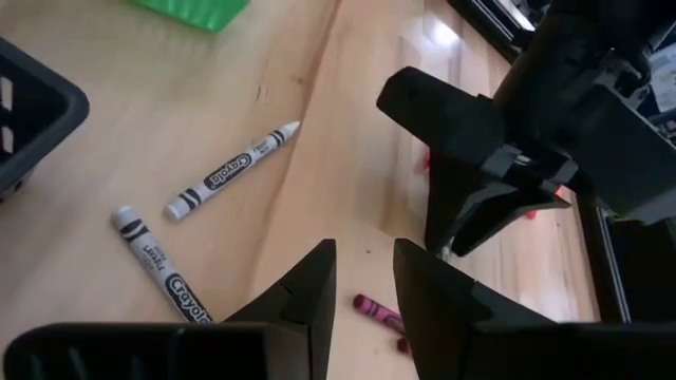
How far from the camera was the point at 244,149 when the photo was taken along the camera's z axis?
18.1cm

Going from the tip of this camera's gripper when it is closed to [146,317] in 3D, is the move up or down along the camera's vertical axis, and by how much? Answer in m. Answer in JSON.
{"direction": "down", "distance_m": 0.029}

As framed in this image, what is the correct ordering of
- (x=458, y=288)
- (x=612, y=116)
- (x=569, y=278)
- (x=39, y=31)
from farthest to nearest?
(x=569, y=278) > (x=612, y=116) > (x=39, y=31) > (x=458, y=288)

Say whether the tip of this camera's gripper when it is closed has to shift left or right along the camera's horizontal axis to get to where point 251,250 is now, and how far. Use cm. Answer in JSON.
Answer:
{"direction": "left", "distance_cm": 5.1}

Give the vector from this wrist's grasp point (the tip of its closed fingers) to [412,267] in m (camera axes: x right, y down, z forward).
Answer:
(0.008, 0.000, -0.023)

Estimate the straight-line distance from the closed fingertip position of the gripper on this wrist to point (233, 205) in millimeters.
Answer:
84

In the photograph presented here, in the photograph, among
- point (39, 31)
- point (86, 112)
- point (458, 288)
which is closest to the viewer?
point (458, 288)

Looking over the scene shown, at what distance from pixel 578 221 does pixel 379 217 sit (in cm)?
33.4

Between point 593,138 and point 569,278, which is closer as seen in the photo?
point 593,138

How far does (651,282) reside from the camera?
0.378 meters

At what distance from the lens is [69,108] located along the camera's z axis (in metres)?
0.094

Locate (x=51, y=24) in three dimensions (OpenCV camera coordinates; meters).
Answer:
(-0.123, -0.072, 0.146)

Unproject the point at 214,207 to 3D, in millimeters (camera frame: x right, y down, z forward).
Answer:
(-57, 7, 161)

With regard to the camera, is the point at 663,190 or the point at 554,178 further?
the point at 554,178

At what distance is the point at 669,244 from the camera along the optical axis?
382 millimetres

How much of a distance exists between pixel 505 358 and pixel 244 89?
0.604ft

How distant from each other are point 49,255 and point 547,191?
0.857 ft

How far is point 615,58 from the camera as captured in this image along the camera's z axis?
6.69 inches

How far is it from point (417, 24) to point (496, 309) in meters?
0.349

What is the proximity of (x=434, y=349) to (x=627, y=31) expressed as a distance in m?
0.189

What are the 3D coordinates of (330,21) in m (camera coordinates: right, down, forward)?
(-0.005, -0.132, 0.264)

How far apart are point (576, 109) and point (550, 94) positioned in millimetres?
14

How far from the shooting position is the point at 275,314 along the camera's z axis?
0.060 metres

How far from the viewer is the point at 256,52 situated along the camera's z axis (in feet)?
0.688

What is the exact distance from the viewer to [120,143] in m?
0.146

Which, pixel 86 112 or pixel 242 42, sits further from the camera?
pixel 242 42

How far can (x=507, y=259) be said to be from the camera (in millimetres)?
296
